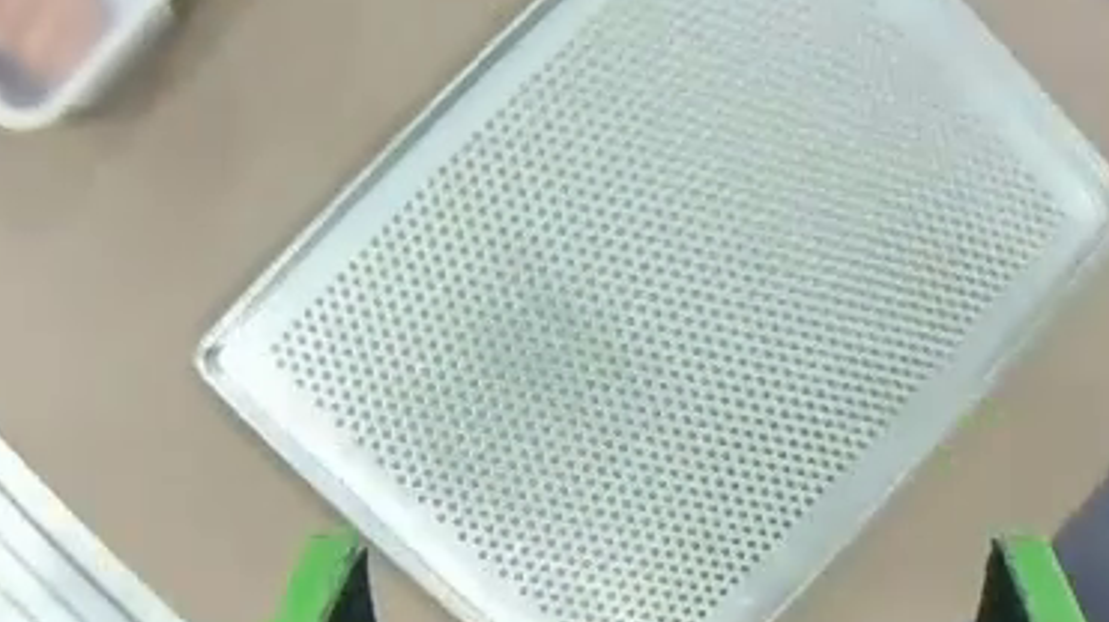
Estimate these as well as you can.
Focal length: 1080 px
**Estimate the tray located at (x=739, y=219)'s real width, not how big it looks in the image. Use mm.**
Probably around 409 mm.

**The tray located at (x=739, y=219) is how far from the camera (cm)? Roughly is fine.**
54 cm, roughly.

